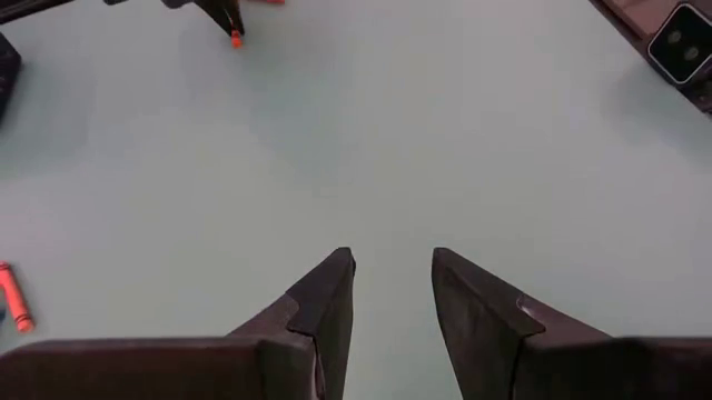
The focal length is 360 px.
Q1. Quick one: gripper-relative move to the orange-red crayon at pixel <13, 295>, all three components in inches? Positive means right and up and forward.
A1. [-11.6, -4.6, 6.0]

